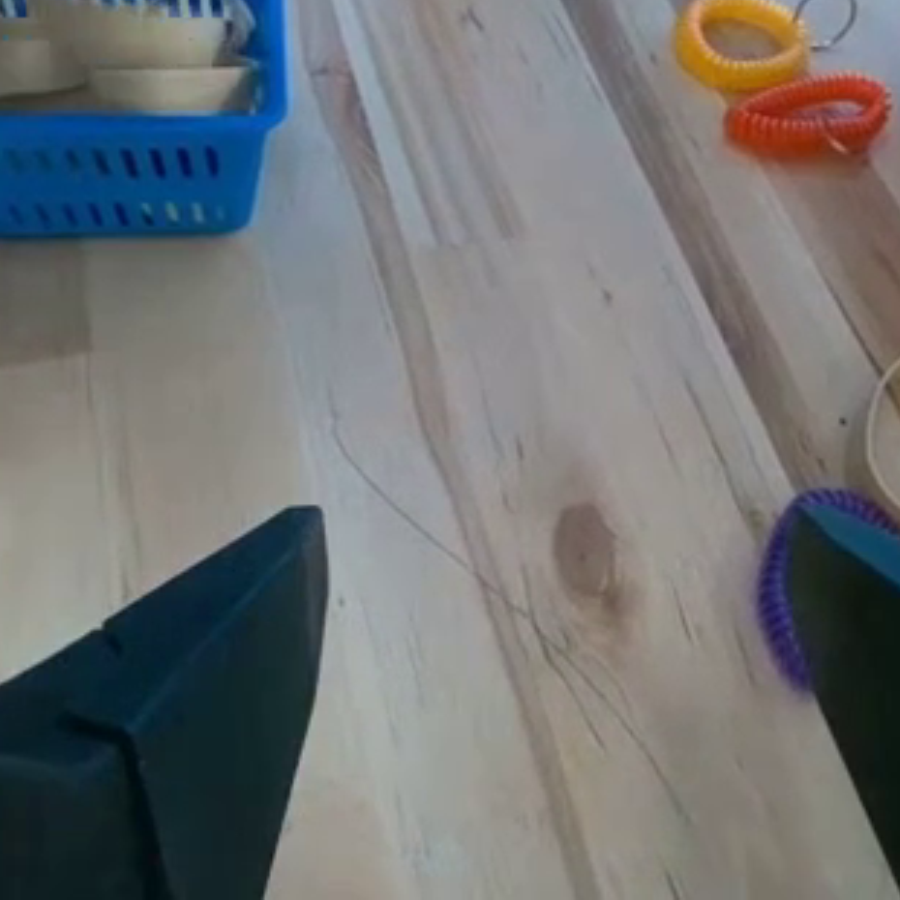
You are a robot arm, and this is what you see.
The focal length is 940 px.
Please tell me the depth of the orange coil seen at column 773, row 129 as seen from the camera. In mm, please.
331 mm

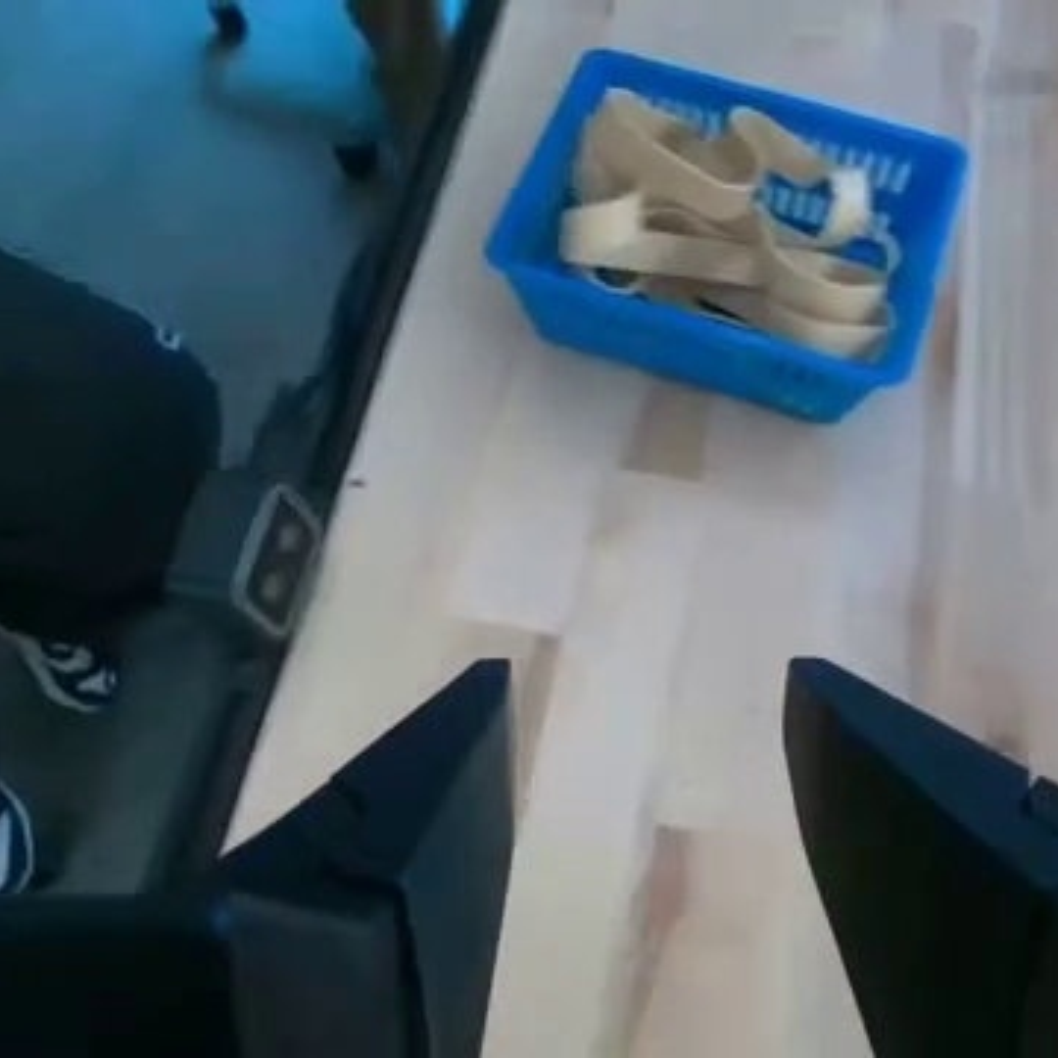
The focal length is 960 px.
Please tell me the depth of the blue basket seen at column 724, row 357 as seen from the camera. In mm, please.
344 mm

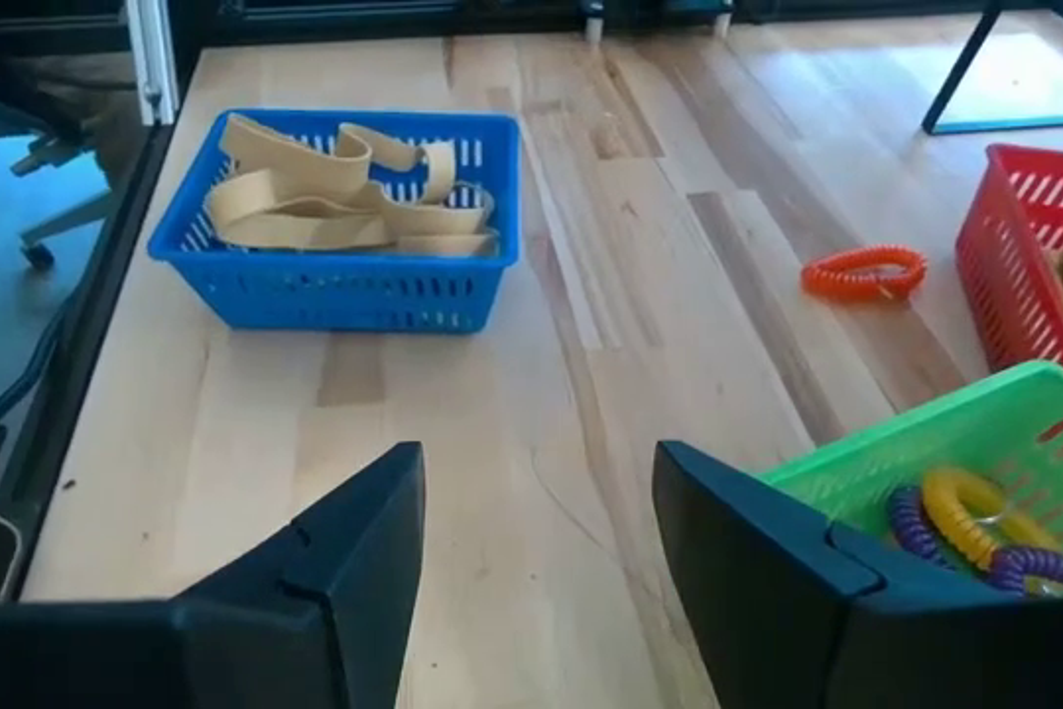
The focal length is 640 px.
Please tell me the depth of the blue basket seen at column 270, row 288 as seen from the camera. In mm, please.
277 mm

